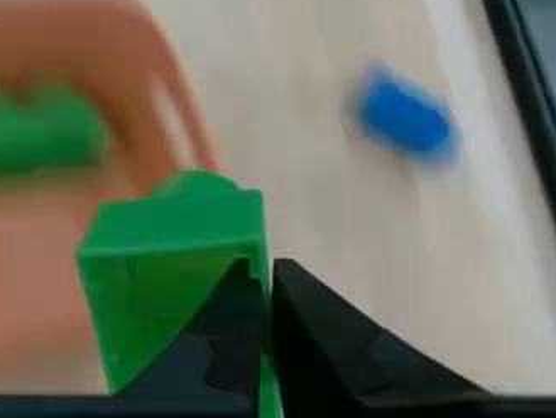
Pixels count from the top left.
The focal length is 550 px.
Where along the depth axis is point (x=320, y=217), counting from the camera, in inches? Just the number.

12.9

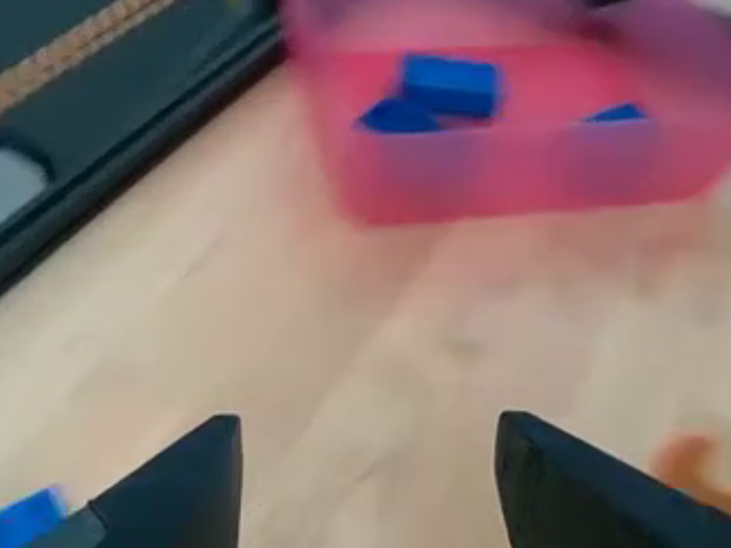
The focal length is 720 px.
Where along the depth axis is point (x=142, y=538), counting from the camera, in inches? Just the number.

2.5

